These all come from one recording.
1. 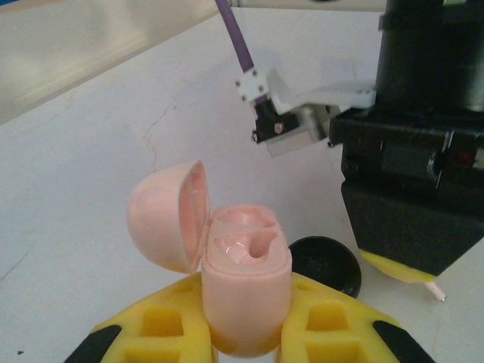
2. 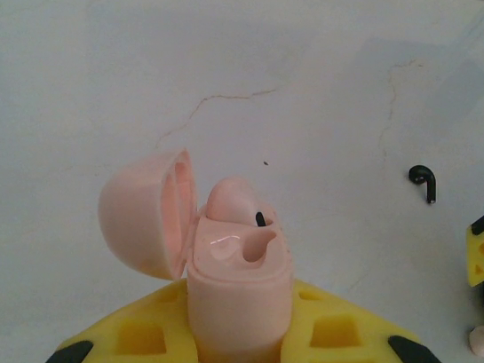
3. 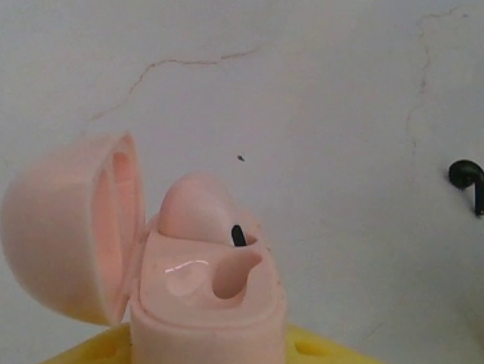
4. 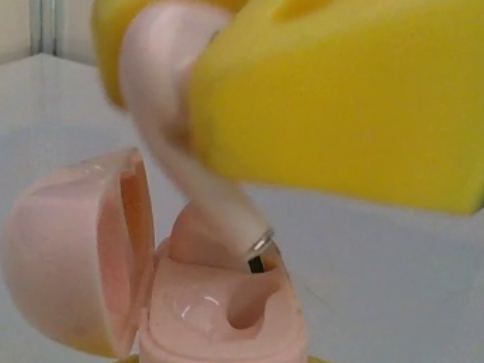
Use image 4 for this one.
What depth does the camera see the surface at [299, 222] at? Around 17.4 inches.
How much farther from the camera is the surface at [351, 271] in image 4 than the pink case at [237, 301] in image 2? 13.2 inches.
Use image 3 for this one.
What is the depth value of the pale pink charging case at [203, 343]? Around 2.3 inches.
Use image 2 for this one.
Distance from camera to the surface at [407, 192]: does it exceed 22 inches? No.
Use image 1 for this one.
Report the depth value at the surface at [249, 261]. Around 2.7 inches.
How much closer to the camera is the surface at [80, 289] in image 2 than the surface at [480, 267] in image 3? 4.1 inches.
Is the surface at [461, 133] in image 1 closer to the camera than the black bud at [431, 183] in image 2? Yes.
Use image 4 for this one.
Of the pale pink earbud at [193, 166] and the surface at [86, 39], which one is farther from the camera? The surface at [86, 39].
